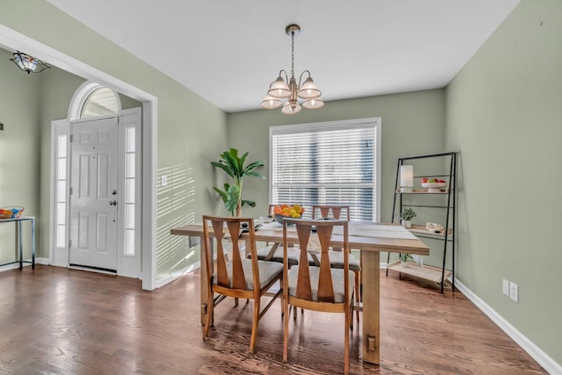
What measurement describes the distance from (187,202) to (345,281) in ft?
8.47

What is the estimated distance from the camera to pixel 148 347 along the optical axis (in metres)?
1.79

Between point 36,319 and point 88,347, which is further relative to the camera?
point 36,319

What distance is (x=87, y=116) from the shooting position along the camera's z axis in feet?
11.8

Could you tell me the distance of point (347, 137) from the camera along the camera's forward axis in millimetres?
3863

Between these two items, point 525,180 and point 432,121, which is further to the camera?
point 432,121

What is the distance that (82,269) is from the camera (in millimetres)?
3489

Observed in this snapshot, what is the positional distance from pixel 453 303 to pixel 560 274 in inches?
46.9

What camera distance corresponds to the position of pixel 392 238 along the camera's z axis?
1722 millimetres

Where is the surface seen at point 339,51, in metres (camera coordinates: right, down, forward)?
(0.59, -1.39, 2.53)

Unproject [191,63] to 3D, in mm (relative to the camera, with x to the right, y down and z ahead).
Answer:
(-1021, -1408, 2791)

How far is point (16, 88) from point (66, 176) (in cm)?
141

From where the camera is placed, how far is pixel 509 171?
202 centimetres

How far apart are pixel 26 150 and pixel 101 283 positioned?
240 cm

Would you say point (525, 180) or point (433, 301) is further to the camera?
point (433, 301)

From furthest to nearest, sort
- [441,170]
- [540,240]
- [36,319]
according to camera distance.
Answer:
[441,170] → [36,319] → [540,240]

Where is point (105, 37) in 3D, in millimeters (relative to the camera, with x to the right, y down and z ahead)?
(-1635, -1399, 2294)

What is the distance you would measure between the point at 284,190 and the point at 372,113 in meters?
1.82

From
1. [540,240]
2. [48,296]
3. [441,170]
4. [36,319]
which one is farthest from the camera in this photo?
[441,170]

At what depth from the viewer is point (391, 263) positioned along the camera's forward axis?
3379mm

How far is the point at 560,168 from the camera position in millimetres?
1527

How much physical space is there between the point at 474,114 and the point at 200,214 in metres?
3.62

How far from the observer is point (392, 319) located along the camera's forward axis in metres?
2.20
